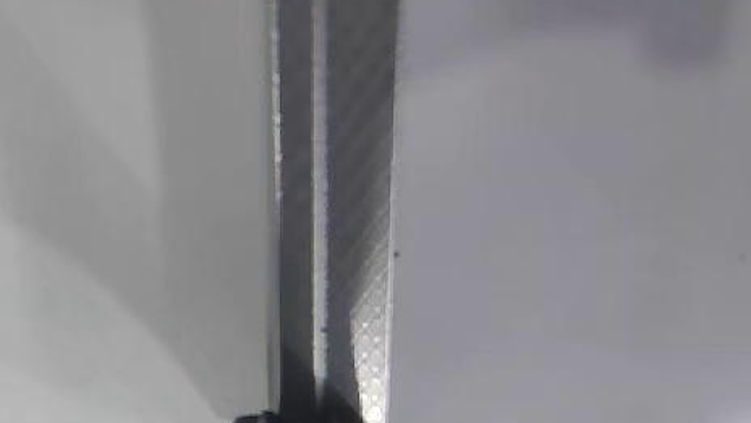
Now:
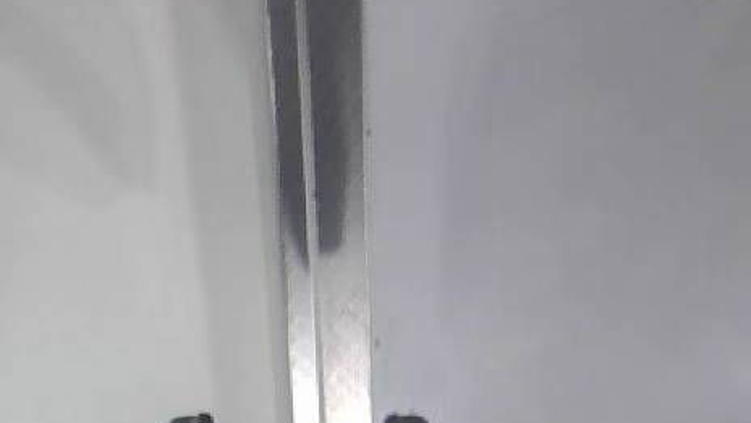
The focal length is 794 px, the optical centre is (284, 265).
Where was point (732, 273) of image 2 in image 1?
out of view
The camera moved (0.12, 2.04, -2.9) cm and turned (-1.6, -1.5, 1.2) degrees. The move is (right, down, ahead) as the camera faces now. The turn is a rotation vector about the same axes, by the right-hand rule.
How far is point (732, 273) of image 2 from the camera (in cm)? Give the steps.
Same point in image 1: out of view, so can't triangulate
Depth ≈ 15.4 cm
